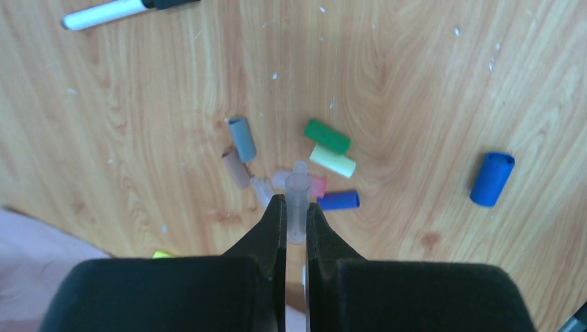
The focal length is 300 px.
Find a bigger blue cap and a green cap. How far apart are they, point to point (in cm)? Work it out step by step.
Bigger blue cap: at (498, 162), depth ≈ 16.8 cm
Green cap: at (335, 141), depth ≈ 19.1 cm
Offset in the image plane ≈ 9.1 cm
Depth offset = 19.1 - 16.8 = 2.3 cm
Straight-line distance = sqrt(offset in the image plane^2 + depth offset^2) = sqrt(9.1^2 + 2.3^2) = 9.4 cm
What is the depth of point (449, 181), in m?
0.19
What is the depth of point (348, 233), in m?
0.24
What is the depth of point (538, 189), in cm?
18.0
